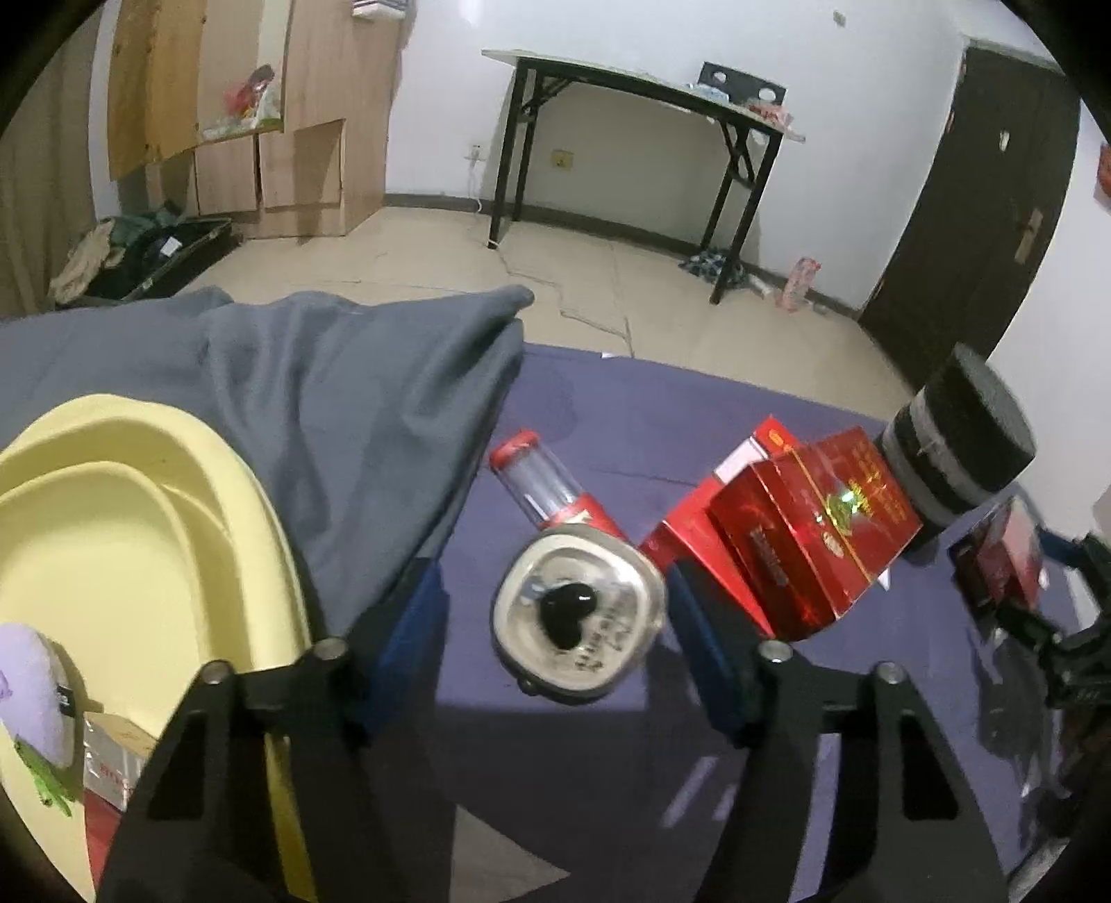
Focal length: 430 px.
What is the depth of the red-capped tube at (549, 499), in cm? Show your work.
Real span ≈ 2.3 cm
Opposite edges: (530, 517), (574, 478)
Apparent span = sqrt((574 - 530)^2 + (517 - 478)^2) = 59 px
Distance = focal length * real span / apparent span = 430 * 2.3 / 59 = 16.8 cm
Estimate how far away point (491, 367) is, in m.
0.183
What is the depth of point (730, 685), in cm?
7.0
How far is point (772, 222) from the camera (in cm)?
164.2
